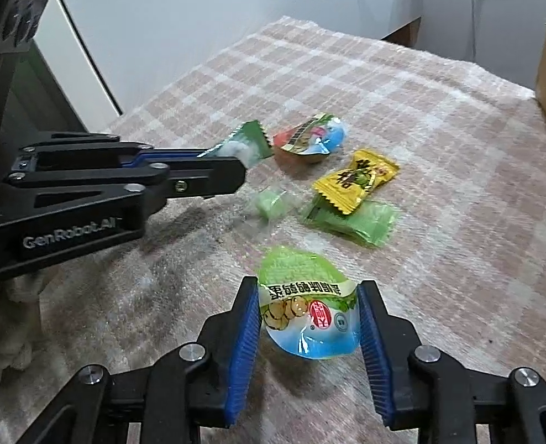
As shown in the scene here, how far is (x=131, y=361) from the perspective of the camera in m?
0.15

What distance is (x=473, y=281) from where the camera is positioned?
134mm

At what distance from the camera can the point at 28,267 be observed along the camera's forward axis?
84 mm

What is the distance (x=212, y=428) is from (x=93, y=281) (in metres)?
0.12

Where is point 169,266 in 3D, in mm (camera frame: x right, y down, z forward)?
(-58, 25, 182)

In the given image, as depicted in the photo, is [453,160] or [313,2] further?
[313,2]

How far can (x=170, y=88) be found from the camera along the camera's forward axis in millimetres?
319

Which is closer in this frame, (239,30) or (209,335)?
(209,335)

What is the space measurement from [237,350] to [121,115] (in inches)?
12.28

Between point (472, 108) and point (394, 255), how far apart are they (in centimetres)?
13.1

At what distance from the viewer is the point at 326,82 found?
0.26 meters

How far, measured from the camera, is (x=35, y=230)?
83 mm

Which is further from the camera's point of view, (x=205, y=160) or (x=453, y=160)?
(x=453, y=160)

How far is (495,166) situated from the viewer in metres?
0.17

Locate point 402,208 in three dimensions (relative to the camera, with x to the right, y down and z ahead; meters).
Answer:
(0.067, -0.007, 0.168)

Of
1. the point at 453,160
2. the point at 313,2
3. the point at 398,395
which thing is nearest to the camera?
the point at 398,395

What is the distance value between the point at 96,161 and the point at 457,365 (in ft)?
0.56

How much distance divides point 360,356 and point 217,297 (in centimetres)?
7.4

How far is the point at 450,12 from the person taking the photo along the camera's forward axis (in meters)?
0.53

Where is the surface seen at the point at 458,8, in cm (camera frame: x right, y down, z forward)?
(36.4, -42.7, 50.5)

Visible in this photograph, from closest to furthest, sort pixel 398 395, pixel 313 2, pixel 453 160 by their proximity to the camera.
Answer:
pixel 398 395 < pixel 453 160 < pixel 313 2

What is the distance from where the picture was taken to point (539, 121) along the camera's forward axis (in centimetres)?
17.5

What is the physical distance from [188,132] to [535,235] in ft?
0.82
